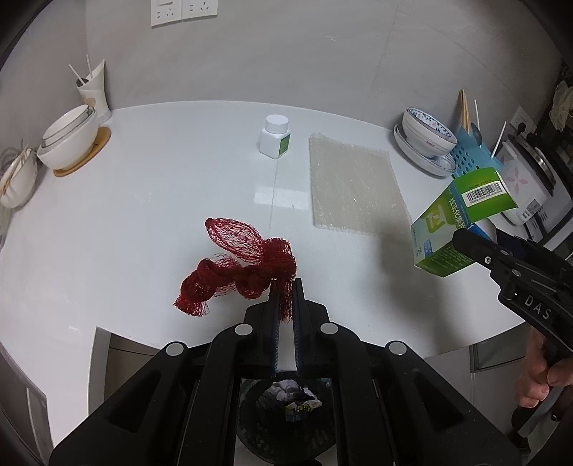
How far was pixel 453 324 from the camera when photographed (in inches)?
9.24

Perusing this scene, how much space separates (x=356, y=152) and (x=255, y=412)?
2.498 feet

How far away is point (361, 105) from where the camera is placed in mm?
462

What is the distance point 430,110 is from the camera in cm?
42.7

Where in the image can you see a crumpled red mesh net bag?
(248,267)

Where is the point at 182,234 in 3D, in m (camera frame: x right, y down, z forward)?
(-0.130, -0.002, 0.261)

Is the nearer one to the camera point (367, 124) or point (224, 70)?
point (224, 70)

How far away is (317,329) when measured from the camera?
7.6cm

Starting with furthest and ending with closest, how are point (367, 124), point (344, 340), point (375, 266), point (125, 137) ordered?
point (367, 124) > point (125, 137) > point (375, 266) > point (344, 340)

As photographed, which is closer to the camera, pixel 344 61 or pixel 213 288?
pixel 213 288

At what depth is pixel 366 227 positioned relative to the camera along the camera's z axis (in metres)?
0.30

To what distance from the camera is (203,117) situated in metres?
0.42

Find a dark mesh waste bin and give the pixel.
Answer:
(286, 413)

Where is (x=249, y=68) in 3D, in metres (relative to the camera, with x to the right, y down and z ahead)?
(-0.081, -0.388, 0.401)

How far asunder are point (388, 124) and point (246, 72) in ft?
1.28

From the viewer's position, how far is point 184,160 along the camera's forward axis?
0.34 meters

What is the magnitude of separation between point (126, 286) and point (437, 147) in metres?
0.61

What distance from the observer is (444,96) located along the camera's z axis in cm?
37.9

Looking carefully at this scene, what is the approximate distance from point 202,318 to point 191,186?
7.64 inches

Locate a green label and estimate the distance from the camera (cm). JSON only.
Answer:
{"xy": [284, 144], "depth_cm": 35.2}
